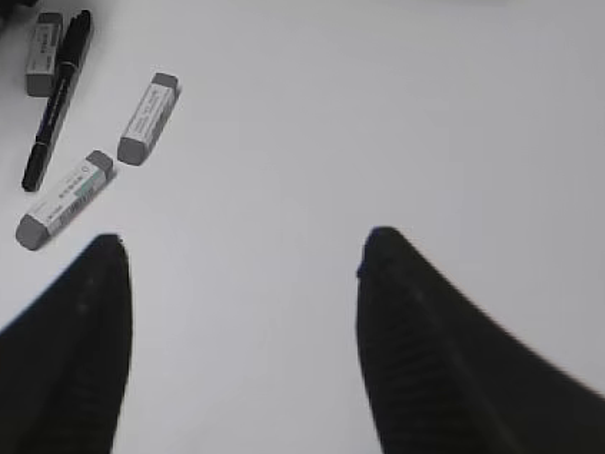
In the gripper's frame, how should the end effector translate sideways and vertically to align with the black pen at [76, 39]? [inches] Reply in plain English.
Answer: You'd move 3.9 inches left and 1.9 inches down.
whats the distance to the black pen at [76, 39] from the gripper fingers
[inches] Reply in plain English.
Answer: About 13.4 inches.
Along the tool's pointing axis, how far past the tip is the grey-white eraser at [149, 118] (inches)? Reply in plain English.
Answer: It's 10.6 inches.
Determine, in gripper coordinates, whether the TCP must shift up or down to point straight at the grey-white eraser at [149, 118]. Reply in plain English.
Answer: Move the gripper down.
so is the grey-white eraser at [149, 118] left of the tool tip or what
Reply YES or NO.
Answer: YES.
